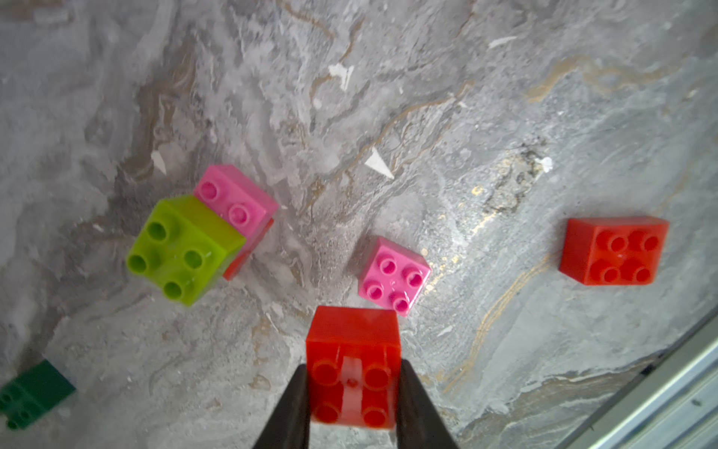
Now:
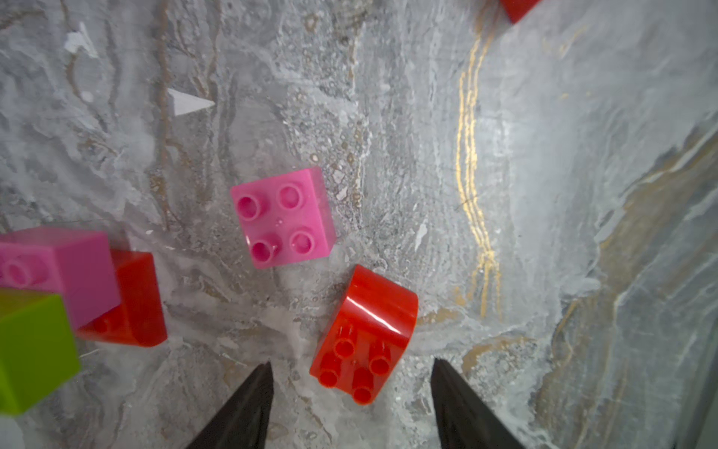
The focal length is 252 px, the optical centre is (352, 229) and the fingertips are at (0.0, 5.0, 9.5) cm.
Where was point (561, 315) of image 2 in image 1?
[480, 416]
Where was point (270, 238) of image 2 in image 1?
[384, 288]
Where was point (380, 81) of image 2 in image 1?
[486, 244]
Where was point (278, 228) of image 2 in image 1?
[394, 288]
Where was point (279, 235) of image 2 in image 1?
[392, 292]
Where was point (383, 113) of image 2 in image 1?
[475, 259]
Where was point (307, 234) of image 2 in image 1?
[406, 302]
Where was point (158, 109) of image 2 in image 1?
[357, 151]
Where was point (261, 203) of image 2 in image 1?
[397, 271]
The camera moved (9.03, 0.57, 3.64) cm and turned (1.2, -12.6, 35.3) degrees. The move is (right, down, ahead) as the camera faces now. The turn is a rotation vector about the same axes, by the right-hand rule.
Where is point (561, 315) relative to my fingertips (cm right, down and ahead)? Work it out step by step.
In image 1: (480, 416)
Lens distortion: small, but non-square pixels can throw off triangulation
Estimated depth ≈ 11.1 cm
Right of the camera ≈ 9.2 cm
Down from the camera ≈ 3.6 cm
Offset = (right, down, depth) − fingertips = (9.2, 3.6, 11.1) − (0.0, 5.0, 9.5) = (9.2, -1.4, 1.6) cm
If I closed now, would that point be between the fingertips? no
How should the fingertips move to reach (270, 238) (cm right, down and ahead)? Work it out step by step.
In image 1: (384, 288)
Lens distortion: small
Corrected for the turn = (384, 288) rotated by (-1.2, 12.6, -35.3) degrees = (472, 249)
Parallax in x = 472 − 270 = 202 px
Pixels from centre = 472 − 352 = 120 px
Depth = (focal length × move right − pixels from centre × move ahead) / parallax = (252 × 9.03 − 120 × 3.64) / 202 = (2275.56 − 436.8) / 202 = 1838.76 / 202 = 9.1 cm
Right of the camera = (x − centre x) × depth / focal length = (270 − 352) × 9.1 / 252 = -3.0 cm
Down from the camera = (y − centre y) × depth / focal length = (238 − 229) × 9.1 / 252 = 0.3 cm
Offset = (right, down, depth) − fingertips = (-3.0, 0.3, 9.1) − (0.0, 5.0, 9.5) = (-3.0, -4.7, -0.4) cm
If I closed now, would that point be between the fingertips? no
